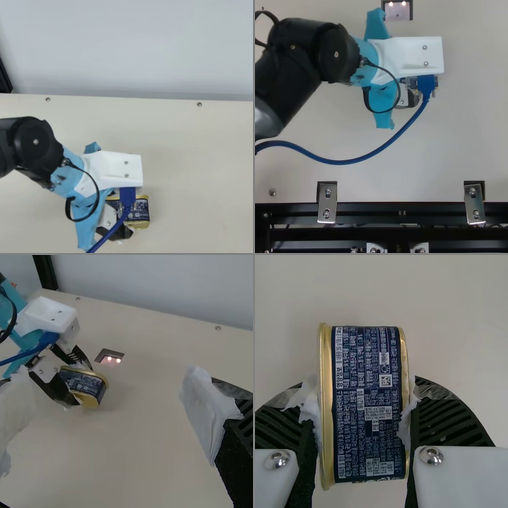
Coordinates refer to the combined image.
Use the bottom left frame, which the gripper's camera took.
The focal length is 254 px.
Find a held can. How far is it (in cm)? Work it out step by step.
Pixel: (84, 385)
Edges: (74, 397), (87, 369)
Apparent span = sqrt((87 - 74)^2 + (397 - 369)^2) = 31 px
Actual span: about 5.4 cm
Distance from the camera = focal length * actual span / apparent span = 254 * 5.4 / 31 = 44.2 cm
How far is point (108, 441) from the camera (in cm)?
48.6
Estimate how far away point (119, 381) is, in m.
0.578
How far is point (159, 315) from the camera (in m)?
0.727
